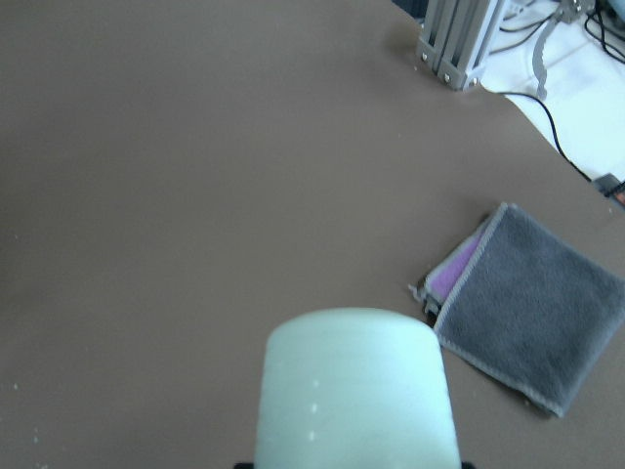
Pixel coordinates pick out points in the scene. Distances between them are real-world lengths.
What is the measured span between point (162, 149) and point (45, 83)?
0.538 feet

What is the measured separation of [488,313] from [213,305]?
0.218m

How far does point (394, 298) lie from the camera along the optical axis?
365 mm

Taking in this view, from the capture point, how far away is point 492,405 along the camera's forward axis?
0.330 m

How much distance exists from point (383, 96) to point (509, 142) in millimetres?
128

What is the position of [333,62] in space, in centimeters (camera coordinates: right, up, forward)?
(2.1, 18.0, 47.5)

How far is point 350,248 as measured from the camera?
385 millimetres

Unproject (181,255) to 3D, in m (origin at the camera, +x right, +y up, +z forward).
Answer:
(-0.114, -0.019, 0.387)

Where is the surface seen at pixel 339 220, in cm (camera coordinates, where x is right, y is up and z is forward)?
(2.3, 1.1, 39.7)

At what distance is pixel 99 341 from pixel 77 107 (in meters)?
0.248

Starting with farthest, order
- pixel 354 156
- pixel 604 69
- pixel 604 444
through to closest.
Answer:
pixel 604 69, pixel 354 156, pixel 604 444

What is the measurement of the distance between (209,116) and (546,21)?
499 mm

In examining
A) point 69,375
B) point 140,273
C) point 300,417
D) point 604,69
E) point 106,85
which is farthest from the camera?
point 604,69

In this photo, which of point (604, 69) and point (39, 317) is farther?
point (604, 69)

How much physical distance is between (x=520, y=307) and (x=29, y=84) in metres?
0.525

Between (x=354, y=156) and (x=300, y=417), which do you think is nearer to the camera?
(x=300, y=417)

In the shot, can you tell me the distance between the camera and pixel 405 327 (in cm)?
14.8

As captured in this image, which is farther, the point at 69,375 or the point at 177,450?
the point at 69,375

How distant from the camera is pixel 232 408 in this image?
1.096ft

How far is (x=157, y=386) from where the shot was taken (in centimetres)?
34.2

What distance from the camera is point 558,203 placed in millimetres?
395

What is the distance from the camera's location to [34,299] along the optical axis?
1.229ft

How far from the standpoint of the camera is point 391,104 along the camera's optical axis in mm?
448
